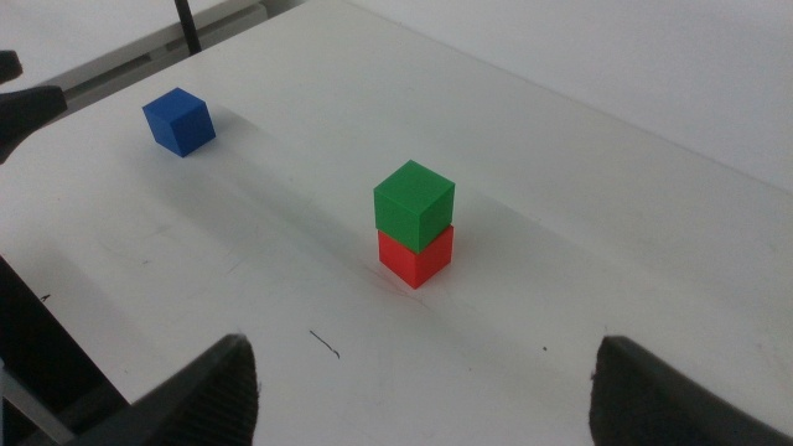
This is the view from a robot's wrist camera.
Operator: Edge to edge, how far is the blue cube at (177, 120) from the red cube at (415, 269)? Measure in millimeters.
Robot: 264
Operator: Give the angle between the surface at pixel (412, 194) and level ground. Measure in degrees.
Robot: 1
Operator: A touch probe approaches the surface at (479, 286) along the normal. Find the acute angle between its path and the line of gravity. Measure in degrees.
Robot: 0
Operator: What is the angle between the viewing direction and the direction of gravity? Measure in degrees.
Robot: 40
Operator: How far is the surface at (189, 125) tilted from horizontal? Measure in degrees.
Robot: 86
